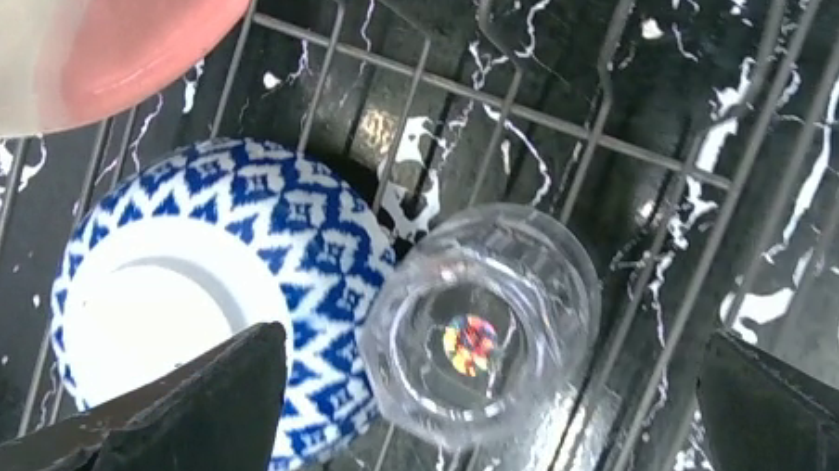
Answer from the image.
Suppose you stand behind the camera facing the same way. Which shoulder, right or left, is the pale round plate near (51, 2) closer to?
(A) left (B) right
A
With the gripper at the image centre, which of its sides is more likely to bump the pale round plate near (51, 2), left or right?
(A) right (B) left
B
